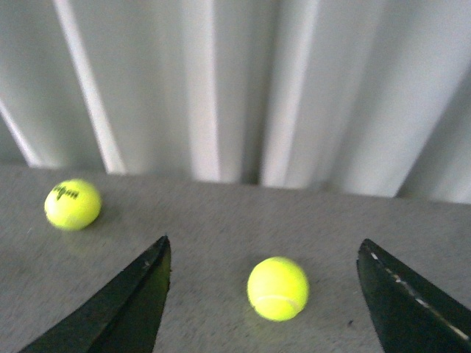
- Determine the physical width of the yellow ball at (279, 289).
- 69 mm
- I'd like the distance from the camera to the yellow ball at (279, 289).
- 300 mm
